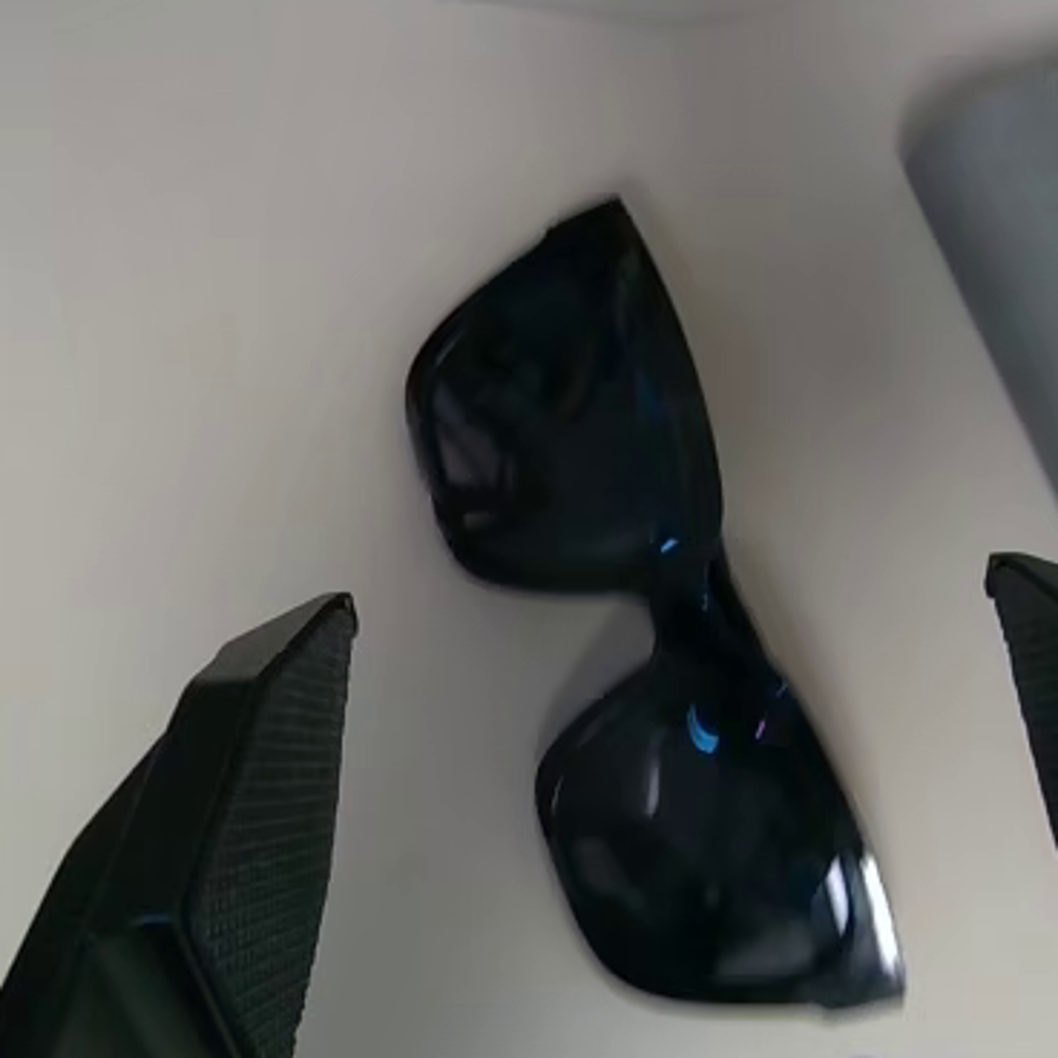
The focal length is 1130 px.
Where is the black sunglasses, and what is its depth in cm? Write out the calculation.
Location: (562, 432)
Edges: (500, 275), (764, 1002)
Size in pixels = sqrt((764 - 500)^2 + (1002 - 275)^2) = 773 px
Actual size: about 12.8 cm
Depth = focal length * actual size / size in pixels = 1130 * 12.8 / 773 = 18.7 cm
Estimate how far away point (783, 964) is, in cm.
17.7
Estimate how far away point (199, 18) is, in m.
0.215
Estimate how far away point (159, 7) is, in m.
0.215
